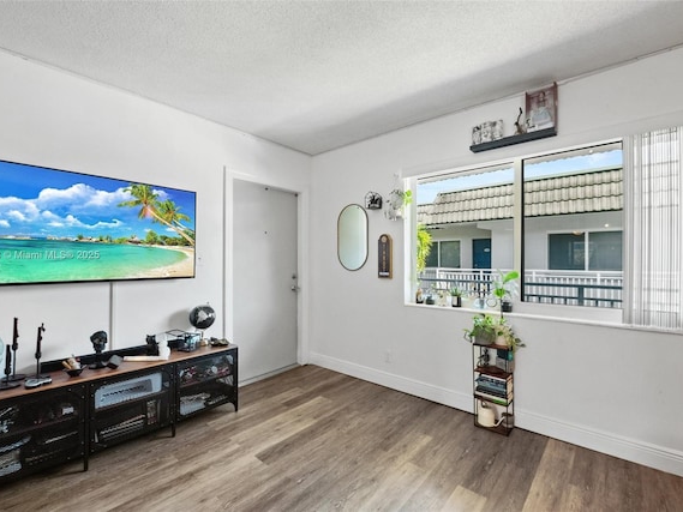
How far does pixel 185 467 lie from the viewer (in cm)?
203

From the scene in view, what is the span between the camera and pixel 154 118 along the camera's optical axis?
269 cm

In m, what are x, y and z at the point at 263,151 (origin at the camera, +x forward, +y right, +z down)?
(3.57, -0.85, -1.14)

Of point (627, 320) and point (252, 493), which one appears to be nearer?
point (252, 493)

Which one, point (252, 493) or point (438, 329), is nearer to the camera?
point (252, 493)

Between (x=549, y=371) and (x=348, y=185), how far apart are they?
255 centimetres

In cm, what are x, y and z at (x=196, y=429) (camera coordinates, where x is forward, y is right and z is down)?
(247, -111, 132)

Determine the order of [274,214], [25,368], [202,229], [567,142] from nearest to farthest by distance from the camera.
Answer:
1. [25,368]
2. [567,142]
3. [202,229]
4. [274,214]

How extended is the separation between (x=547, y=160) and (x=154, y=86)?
312 cm

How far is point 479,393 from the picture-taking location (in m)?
2.64

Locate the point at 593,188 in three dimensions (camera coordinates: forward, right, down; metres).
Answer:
(2.53, 1.88, -0.50)

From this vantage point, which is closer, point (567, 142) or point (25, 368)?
point (25, 368)

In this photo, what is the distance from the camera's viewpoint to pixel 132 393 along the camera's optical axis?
2.23m

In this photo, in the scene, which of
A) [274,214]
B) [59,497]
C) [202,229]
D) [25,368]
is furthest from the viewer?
[274,214]

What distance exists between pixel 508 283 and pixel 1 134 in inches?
148

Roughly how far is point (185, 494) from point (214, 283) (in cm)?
172

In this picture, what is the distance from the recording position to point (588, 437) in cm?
234

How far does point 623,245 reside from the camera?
2246 mm

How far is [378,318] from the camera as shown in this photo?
11.5 feet

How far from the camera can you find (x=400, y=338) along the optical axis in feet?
10.9

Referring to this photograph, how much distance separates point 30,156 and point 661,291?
13.5 ft

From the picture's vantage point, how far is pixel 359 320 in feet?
12.0

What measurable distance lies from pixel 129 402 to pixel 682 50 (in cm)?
416
